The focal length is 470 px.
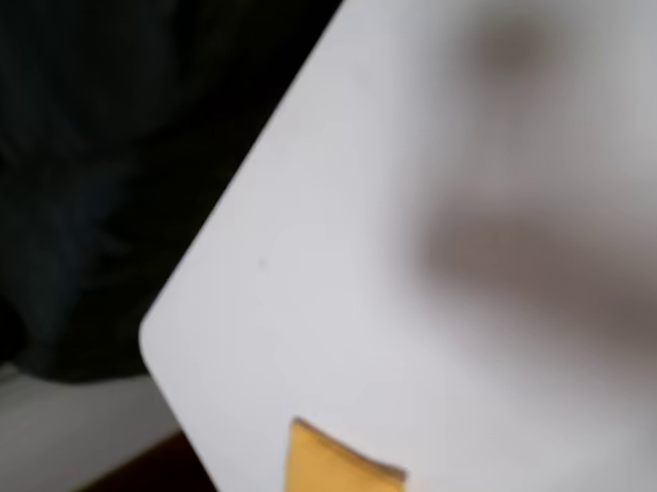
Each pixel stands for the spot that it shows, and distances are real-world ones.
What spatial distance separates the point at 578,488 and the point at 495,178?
0.473ft

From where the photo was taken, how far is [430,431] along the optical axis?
0.241 m

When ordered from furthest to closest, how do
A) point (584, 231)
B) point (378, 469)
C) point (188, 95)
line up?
point (188, 95), point (378, 469), point (584, 231)

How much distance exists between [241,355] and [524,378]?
0.179 meters

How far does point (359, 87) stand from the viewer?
23.1cm

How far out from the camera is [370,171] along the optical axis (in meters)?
0.235

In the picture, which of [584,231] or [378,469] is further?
[378,469]

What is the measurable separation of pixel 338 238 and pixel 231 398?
151 mm

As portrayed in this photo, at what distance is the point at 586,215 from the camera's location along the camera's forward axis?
185mm

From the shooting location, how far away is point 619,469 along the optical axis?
7.57 inches

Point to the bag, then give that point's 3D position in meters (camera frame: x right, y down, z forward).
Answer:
[325, 475], at (-0.002, 0.143, 0.286)

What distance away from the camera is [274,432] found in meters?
0.307

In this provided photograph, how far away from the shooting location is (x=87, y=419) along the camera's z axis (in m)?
0.877

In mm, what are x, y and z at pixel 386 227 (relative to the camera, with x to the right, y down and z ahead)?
(29, -9, 235)

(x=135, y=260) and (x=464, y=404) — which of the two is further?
(x=135, y=260)

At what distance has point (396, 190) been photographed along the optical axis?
0.229 m

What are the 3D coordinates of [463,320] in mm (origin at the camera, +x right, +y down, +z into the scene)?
(64, 35, 221)

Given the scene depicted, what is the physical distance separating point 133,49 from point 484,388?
1.038 ft
